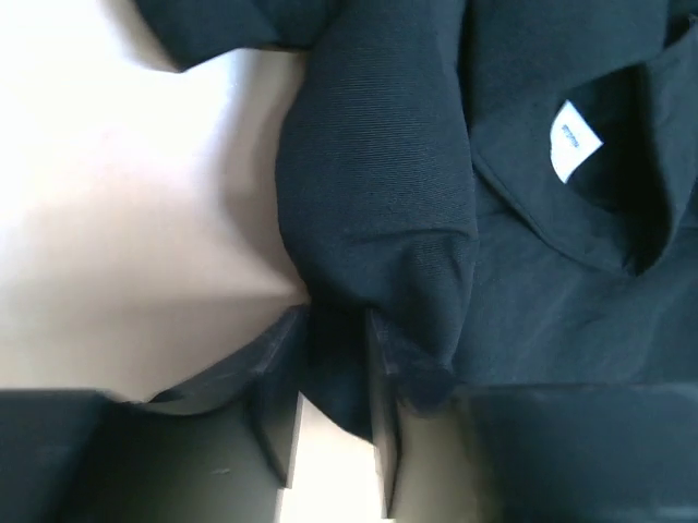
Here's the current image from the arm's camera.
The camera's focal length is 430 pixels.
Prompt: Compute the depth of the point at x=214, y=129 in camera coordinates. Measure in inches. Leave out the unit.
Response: 4.8

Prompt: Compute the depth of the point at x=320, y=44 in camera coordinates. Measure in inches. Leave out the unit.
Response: 4.6

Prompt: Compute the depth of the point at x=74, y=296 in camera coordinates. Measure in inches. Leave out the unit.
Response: 4.5

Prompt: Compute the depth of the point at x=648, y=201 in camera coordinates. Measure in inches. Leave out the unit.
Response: 7.5

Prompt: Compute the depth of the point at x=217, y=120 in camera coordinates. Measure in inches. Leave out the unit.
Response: 4.8

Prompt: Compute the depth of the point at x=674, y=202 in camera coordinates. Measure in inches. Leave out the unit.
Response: 7.2

